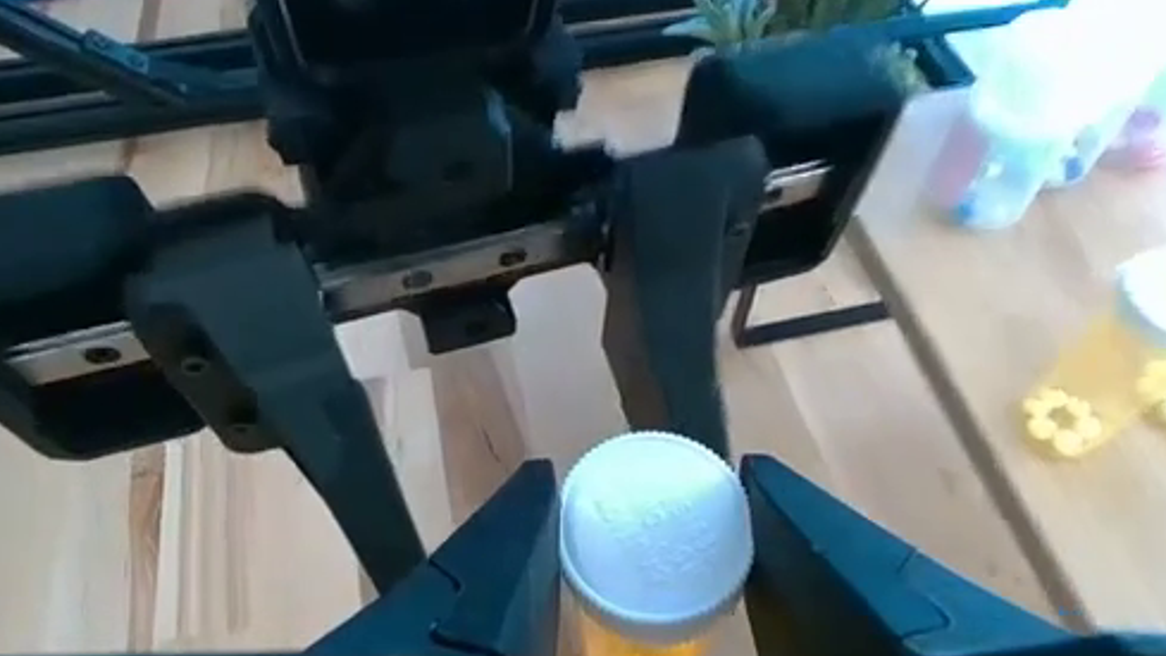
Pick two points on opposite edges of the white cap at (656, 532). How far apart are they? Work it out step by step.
Real span ≈ 2.7 cm
Opposite edges: (656, 432), (656, 642)
Span in pixels = 642 − 432 = 210 px
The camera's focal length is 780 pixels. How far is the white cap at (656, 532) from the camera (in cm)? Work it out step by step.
Distance = focal length × real span ÷ span in pixels = 780 × 2.7 ÷ 210 = 10.0 cm
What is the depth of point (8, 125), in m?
0.482
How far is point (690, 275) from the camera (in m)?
0.150
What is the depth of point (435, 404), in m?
0.390
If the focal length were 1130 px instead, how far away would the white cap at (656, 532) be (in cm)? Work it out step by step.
Distance = focal length × real span ÷ span in pixels = 1130 × 2.7 ÷ 210 = 14.5 cm
